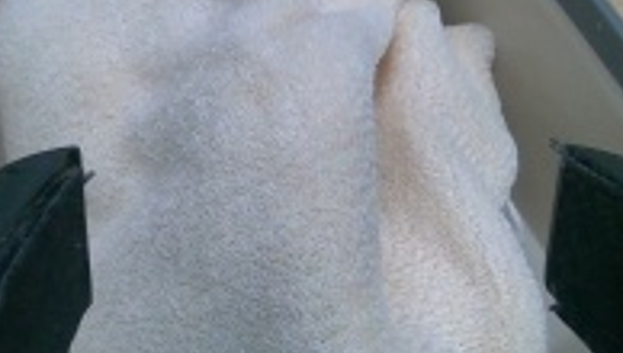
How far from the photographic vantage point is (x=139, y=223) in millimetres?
175

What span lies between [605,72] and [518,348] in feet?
0.284

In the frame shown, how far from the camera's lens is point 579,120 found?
0.221m

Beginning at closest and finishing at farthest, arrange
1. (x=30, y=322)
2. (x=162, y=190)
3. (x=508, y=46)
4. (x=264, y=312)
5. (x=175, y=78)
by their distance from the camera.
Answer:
1. (x=30, y=322)
2. (x=264, y=312)
3. (x=162, y=190)
4. (x=175, y=78)
5. (x=508, y=46)

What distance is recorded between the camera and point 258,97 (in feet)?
0.542

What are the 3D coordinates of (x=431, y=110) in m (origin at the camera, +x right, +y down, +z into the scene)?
(0.034, -0.019, 0.203)

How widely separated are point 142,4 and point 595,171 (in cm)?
15.6

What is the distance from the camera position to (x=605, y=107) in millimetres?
211

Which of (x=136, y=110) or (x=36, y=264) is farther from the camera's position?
(x=136, y=110)

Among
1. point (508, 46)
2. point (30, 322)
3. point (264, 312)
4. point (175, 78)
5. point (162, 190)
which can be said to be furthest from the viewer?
point (508, 46)

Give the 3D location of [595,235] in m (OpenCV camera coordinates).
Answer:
(0.036, 0.008, 0.094)

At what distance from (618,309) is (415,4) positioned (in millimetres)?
161

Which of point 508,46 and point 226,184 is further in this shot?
point 508,46

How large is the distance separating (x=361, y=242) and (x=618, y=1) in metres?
0.230

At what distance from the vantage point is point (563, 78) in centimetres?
22.2

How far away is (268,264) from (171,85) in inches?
2.74

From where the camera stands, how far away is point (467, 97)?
0.213 m

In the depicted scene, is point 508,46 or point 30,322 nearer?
point 30,322

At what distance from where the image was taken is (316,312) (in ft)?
0.481

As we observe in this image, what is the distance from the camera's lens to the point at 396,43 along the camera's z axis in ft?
0.717

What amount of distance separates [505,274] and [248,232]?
0.070m

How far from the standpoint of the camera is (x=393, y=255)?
180 millimetres

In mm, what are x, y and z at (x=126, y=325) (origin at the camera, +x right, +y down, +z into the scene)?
(-46, 37, 170)
